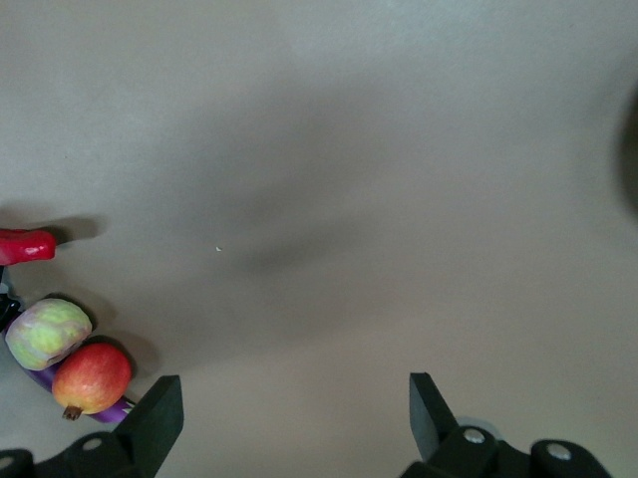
sideways move to the yellow-green fruit seen at <46, 334> ... Left by 0.29 meters.
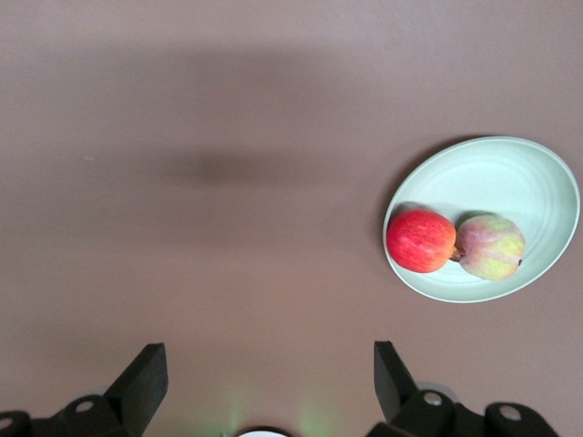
sideways move to the shallow pale green plate seen at <538, 173> ... Right by 0.30 meters.
